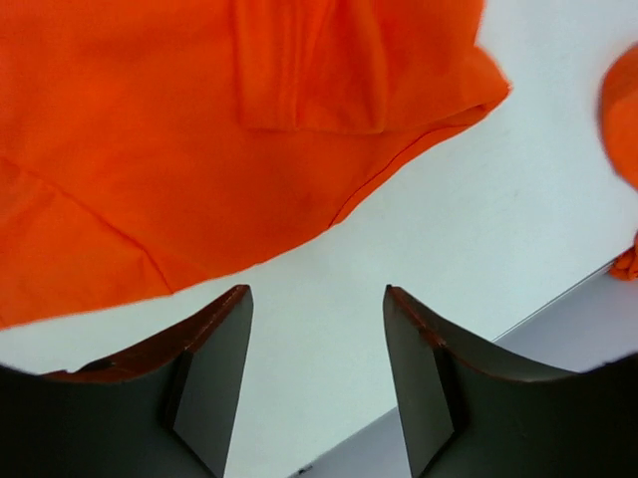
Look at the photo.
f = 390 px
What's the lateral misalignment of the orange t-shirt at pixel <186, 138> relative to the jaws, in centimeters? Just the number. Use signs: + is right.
-9
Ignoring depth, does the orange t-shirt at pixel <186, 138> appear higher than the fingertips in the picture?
yes
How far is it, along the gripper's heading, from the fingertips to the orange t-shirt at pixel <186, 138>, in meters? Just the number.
0.14
